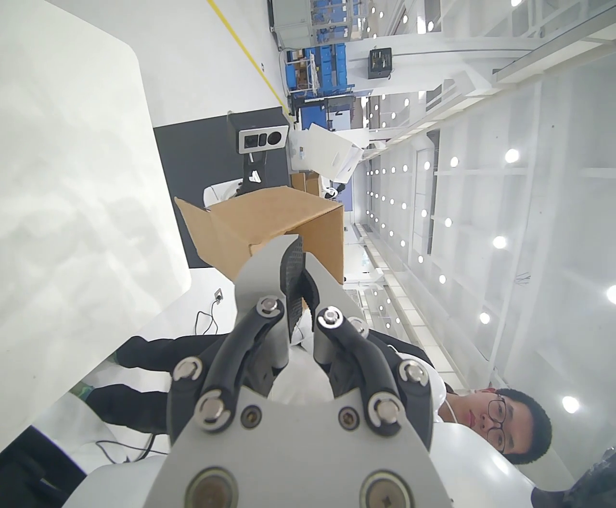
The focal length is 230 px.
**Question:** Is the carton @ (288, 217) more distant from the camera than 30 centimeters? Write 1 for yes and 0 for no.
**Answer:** 0

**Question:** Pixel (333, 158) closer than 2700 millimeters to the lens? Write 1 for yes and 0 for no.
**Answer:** 1

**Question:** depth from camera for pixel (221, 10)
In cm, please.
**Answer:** 228.2 centimeters.

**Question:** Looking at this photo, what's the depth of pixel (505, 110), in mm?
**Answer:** 3583 millimeters.

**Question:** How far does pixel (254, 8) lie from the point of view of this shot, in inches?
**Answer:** 131.9 inches.

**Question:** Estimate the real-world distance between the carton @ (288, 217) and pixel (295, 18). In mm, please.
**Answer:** 5996 millimeters.

